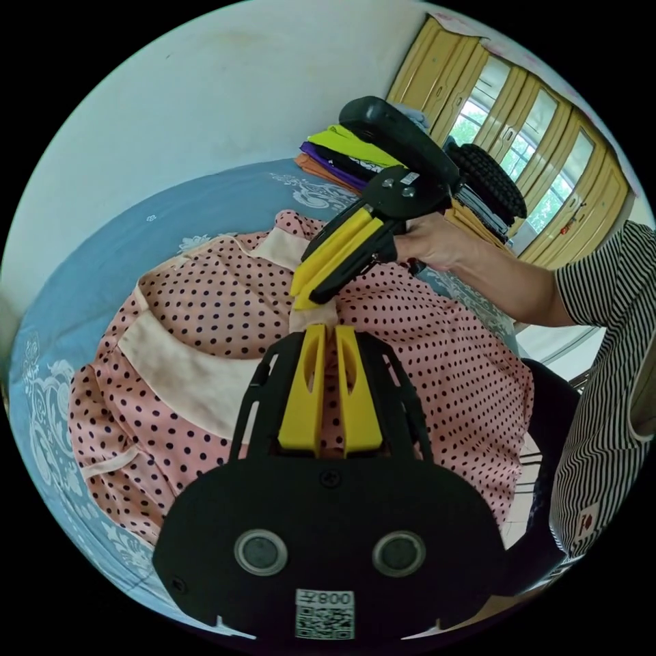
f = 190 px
### Which lies at the greater depth: the spot at pixel [226, 177] or the spot at pixel [401, 447]?
The spot at pixel [226, 177]

### Give the depth of the spot at pixel [421, 337] relative to the camera.
0.314 m

### Between the spot at pixel [291, 446] and the spot at pixel [437, 382], what's closest to the camera?
The spot at pixel [291, 446]

### Checking: how far is the spot at pixel [421, 337] from the spot at pixel [286, 283]?
0.251 m

### How far away from the viewer does the spot at pixel [297, 258] sit?
0.331 m

